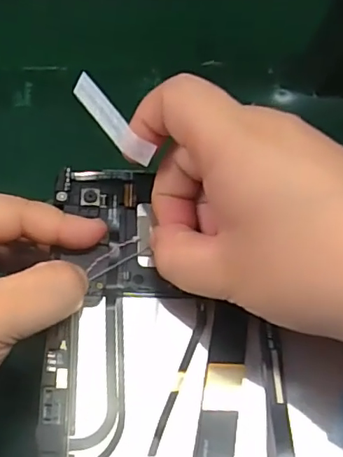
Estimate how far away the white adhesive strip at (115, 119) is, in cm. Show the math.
Endpoints: (75, 83), (150, 162)
Actual span ~ 4.5 cm
Span in pixels = sqrt((150 - 75)**2 + (162 - 83)**2) = 109 px
Focal length ~ 520 px
Distance = focal length * actual span / span in pixels = 520 * 4.5 / 109 = 21.5 cm
